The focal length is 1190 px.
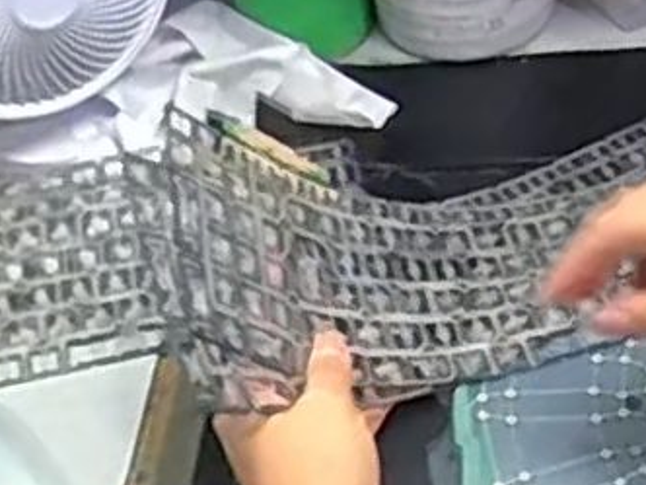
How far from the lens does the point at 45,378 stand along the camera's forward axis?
60.0 centimetres

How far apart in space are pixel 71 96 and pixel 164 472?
22.1cm

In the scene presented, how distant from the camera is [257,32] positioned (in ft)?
2.405

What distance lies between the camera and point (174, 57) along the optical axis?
718 millimetres

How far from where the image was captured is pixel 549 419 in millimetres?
536

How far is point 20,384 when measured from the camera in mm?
600

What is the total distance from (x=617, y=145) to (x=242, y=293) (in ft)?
0.868

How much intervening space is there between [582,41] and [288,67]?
0.615ft

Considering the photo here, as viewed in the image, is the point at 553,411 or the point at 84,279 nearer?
the point at 553,411

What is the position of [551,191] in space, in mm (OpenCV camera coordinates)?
(124, -28, 641)

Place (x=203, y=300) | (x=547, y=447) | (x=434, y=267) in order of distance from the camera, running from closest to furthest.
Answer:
(x=203, y=300) < (x=547, y=447) < (x=434, y=267)

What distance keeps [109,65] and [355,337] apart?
221 mm

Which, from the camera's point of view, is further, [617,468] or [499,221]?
[499,221]

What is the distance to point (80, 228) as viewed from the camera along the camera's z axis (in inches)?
25.46

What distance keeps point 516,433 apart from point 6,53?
0.318m

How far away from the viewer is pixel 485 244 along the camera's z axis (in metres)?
0.612

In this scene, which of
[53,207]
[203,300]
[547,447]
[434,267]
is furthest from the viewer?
[53,207]

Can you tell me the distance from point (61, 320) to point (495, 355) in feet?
0.732

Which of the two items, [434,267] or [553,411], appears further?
[434,267]

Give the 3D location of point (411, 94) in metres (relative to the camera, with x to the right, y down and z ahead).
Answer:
(0.053, -0.089, 0.715)

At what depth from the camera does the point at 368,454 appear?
1.530 ft

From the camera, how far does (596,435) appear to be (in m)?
0.525

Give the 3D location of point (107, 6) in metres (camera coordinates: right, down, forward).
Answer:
(-0.112, -0.123, 0.637)
